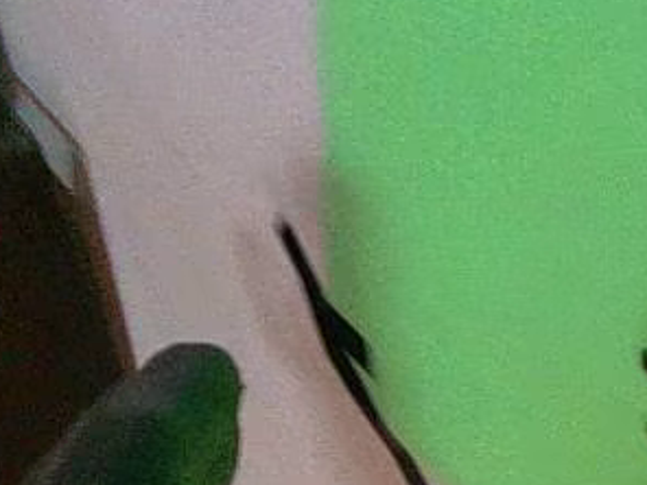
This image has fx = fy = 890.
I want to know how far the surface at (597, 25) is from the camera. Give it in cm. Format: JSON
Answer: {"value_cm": 13.2}
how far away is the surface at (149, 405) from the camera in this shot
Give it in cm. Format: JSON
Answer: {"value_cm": 7.8}
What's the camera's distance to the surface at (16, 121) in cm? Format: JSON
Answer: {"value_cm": 61.5}
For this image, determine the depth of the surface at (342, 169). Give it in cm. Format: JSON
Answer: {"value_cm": 23.2}
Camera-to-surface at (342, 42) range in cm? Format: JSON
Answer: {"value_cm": 20.9}
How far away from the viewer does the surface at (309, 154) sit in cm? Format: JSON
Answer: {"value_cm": 24.7}
